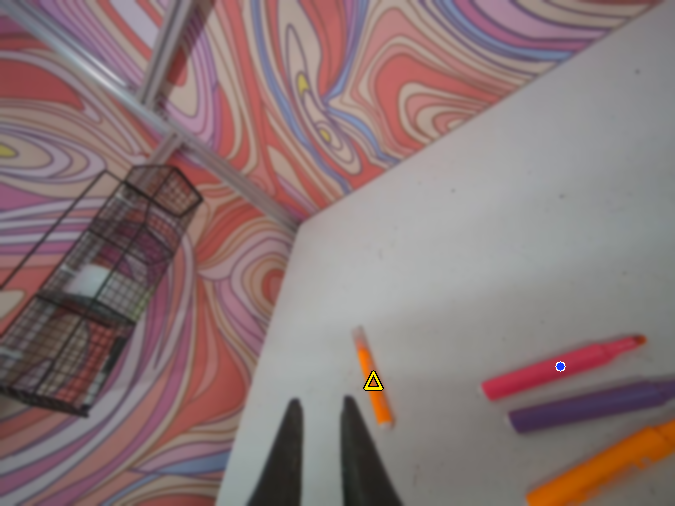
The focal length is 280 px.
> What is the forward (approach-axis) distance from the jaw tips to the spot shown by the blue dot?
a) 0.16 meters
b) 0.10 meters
b
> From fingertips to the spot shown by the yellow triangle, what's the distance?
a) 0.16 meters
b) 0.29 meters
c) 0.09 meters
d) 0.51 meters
b
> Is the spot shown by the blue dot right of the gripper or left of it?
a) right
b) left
a
